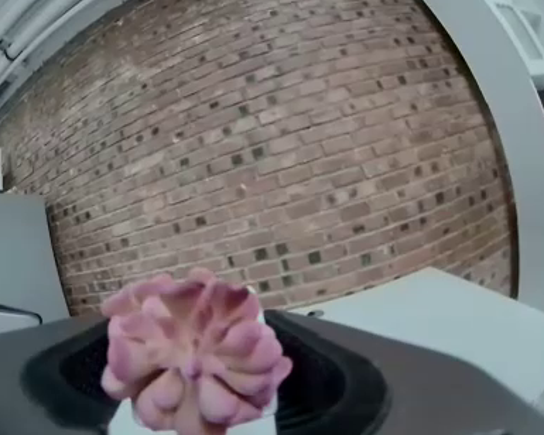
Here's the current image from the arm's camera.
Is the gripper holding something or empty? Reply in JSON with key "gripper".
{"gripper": "holding something"}
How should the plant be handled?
Hold it gently by its base or pot, so the fleshy pink leaves aren't crushed or snapped off.
Work out how far the point at (380, 213) is from the camera's viewpoint.
778 mm
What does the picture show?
A pink succulent-like plant is between dark gripper fingers, with a white surface and a brick wall behind it.
